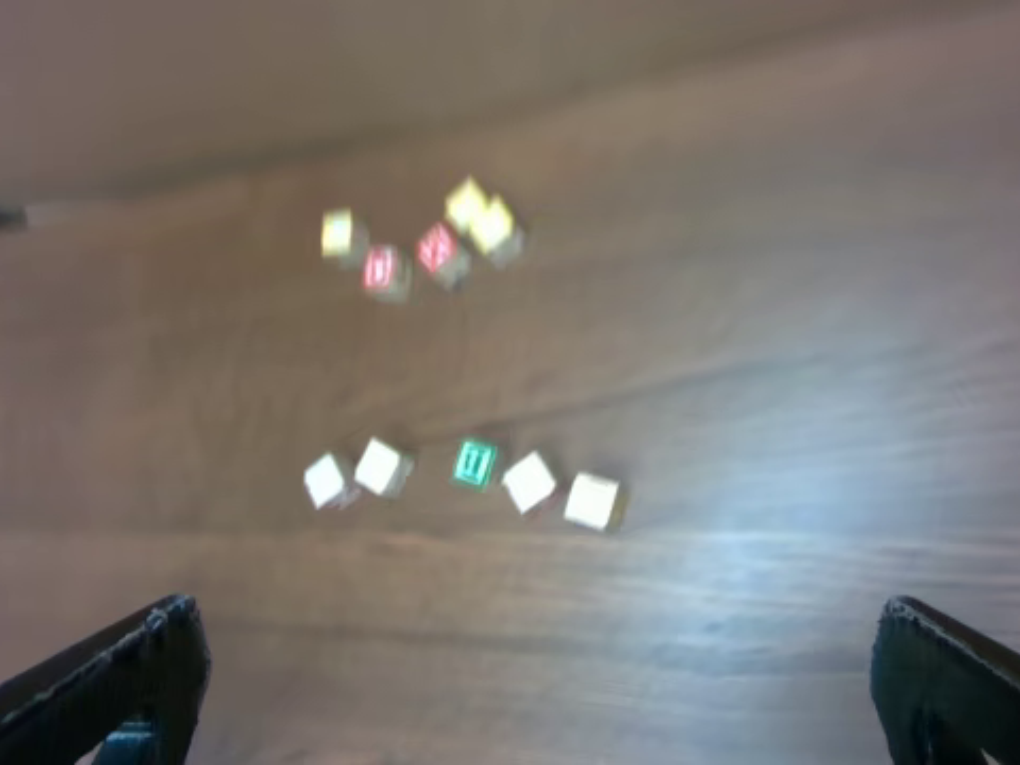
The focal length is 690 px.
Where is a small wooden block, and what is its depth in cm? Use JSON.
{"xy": [383, 268], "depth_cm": 58.1}
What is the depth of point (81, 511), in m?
0.69
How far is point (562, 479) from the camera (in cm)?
51.2
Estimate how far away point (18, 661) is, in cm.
66.9
